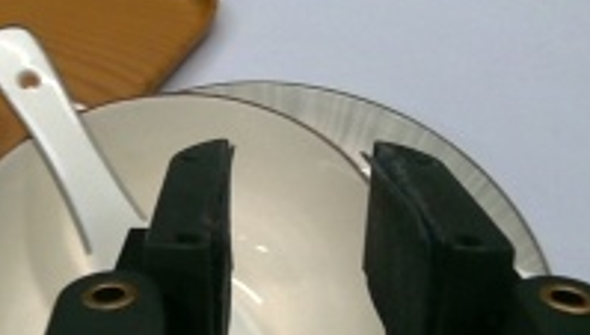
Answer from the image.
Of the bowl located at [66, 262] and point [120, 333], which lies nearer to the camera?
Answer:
point [120, 333]
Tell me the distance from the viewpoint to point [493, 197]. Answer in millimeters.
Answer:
~225 millimeters
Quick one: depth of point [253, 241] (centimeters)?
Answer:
~20.3 centimeters
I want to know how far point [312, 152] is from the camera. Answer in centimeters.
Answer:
~18.2 centimeters
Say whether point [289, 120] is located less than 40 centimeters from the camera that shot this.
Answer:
yes
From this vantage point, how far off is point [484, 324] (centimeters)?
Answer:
~7.7 centimeters
